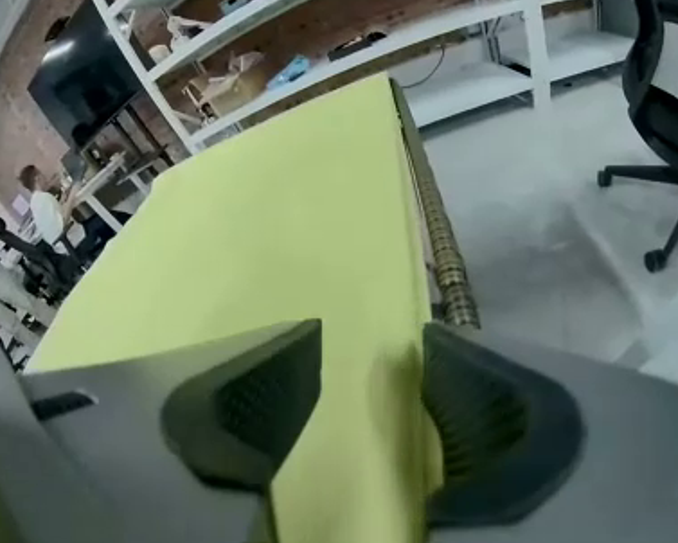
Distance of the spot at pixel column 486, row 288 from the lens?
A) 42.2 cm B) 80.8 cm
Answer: B
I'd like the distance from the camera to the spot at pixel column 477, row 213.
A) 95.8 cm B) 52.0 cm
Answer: A
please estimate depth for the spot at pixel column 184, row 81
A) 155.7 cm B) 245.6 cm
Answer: A
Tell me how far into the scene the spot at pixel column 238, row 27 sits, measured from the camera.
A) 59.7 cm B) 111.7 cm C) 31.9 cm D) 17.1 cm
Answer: B
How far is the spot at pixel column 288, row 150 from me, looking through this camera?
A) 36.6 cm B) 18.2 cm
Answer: A
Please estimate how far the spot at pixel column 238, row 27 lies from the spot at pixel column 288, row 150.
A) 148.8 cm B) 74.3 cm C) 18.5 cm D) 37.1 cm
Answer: A
